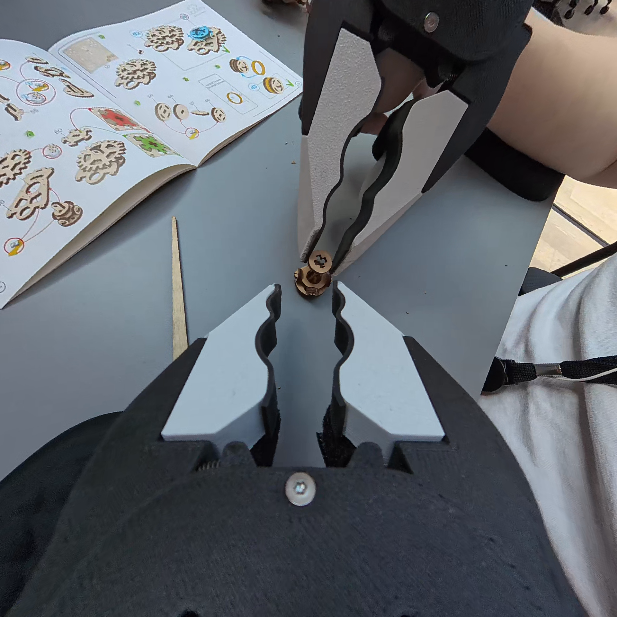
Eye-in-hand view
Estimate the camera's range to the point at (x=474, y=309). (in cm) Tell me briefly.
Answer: Maybe 21.7 cm.
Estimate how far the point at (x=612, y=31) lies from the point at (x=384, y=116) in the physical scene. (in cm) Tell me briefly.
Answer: Around 499.9 cm.
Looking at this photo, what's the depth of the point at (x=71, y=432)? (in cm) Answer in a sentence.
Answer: It's roughly 12.0 cm from the lens.
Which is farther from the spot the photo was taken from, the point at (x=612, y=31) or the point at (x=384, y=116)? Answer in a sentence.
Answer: That would be the point at (x=612, y=31).
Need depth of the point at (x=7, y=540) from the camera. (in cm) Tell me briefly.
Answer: Maybe 10.1 cm.
